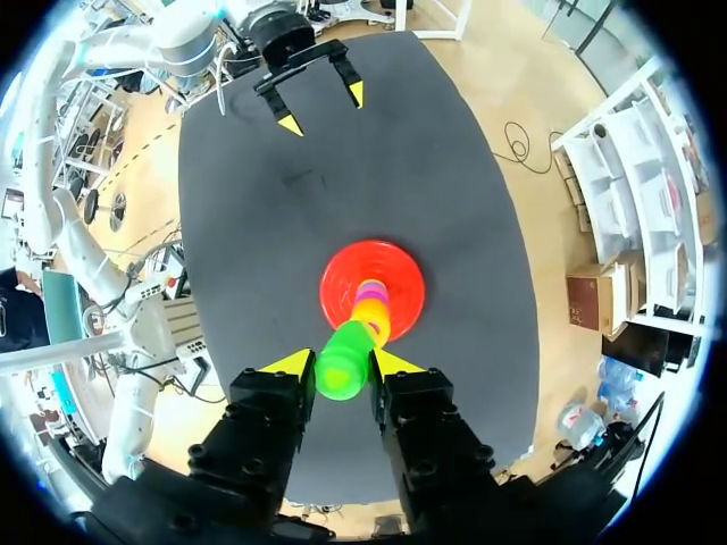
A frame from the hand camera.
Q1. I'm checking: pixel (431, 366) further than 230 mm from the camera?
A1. yes

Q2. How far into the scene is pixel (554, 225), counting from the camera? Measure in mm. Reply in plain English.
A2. I'd estimate 1019 mm.

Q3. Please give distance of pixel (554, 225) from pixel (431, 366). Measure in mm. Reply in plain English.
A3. approx 1306 mm

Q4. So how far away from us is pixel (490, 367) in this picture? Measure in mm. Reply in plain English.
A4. I'd say 376 mm.

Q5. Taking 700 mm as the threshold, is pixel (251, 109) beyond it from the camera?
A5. no

